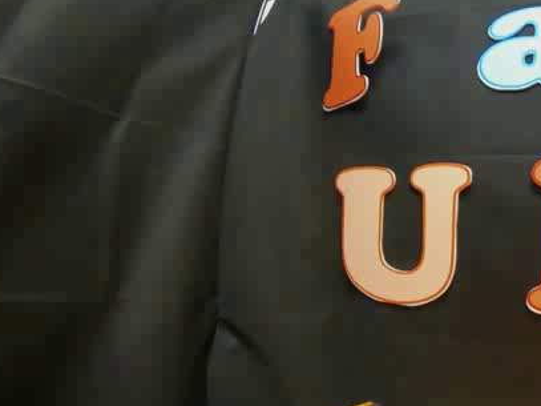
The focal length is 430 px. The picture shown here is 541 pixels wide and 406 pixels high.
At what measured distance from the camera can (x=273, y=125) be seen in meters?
1.066

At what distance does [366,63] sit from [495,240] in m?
0.555

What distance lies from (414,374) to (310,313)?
0.910ft

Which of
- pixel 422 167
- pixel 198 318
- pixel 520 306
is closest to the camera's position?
pixel 520 306

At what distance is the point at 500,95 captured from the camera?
70.8 centimetres

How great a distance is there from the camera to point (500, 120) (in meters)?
0.701

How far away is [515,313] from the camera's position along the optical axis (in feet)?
2.082

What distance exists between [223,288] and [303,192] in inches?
13.36

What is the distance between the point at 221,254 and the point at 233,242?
0.051m

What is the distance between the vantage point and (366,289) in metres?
0.847

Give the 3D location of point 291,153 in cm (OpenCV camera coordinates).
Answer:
(4.7, -13.0, 101.8)

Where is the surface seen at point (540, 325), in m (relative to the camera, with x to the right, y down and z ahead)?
(0.453, 0.250, 0.601)

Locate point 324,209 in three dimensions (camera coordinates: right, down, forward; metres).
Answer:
(0.121, 0.017, 0.939)

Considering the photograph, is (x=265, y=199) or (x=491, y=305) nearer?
(x=491, y=305)

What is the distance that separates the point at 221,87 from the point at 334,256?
61.1cm

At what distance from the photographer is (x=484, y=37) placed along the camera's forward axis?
752 mm

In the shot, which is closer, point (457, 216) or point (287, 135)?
point (457, 216)

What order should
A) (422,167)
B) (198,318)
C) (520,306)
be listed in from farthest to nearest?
(198,318) > (422,167) > (520,306)

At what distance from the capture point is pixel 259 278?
3.310 feet

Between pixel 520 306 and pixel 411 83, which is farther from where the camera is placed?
pixel 411 83

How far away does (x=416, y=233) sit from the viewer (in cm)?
78.3

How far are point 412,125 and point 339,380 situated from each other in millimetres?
642

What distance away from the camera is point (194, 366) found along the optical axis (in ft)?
3.082
